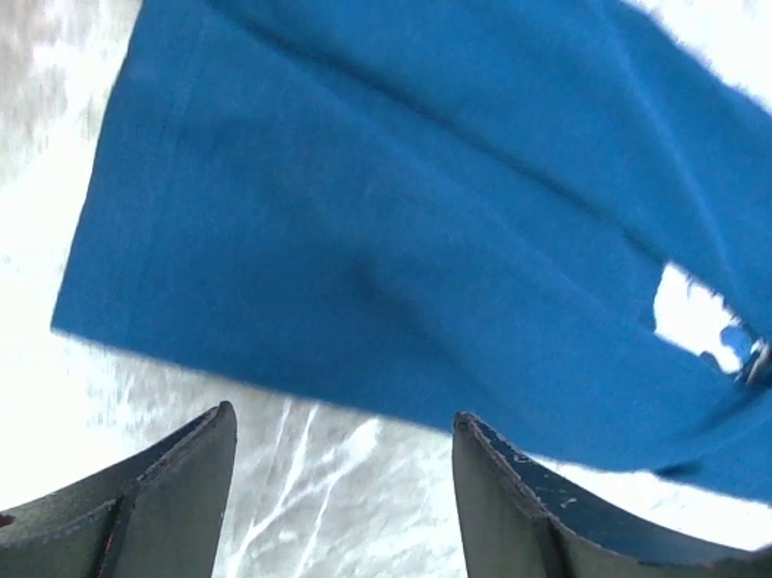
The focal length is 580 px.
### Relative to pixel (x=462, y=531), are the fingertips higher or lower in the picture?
higher

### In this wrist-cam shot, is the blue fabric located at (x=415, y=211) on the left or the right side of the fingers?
right

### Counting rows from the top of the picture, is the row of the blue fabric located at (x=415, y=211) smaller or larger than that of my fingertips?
smaller

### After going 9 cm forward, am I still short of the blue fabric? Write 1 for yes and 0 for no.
1

